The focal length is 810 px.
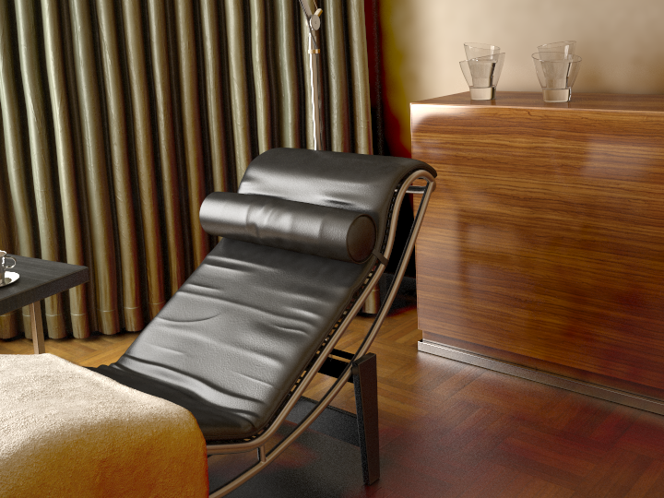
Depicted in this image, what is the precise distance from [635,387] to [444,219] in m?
0.78

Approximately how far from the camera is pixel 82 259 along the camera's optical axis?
3.17 metres

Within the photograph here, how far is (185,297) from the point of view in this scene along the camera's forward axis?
2322mm

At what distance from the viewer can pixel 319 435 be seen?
2.46 metres

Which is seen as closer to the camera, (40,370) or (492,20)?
(40,370)

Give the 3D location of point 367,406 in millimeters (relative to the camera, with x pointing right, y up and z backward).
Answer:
(91, -395, -2140)

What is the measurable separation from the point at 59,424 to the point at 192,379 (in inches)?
22.6

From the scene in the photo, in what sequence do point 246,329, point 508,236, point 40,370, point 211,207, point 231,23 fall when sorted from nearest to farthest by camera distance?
point 40,370 → point 246,329 → point 211,207 → point 508,236 → point 231,23

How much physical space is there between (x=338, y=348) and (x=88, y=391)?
1411 mm

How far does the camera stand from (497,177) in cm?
259

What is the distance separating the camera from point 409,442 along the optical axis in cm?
240

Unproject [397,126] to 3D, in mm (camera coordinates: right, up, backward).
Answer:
(269, 504, -3332)

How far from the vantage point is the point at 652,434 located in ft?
7.74

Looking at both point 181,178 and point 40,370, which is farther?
point 181,178

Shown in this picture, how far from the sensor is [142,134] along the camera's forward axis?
3093 millimetres

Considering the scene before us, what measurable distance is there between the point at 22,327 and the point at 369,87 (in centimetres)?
170

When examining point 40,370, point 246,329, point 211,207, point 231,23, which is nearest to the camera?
point 40,370

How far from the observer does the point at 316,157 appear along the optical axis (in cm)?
239

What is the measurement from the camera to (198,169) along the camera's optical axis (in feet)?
10.5

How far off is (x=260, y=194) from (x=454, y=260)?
75 centimetres

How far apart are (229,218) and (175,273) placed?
1.05 m

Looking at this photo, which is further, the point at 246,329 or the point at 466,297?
the point at 466,297

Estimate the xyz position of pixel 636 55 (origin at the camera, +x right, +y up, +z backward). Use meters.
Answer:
(1.01, 0.64, -2.63)
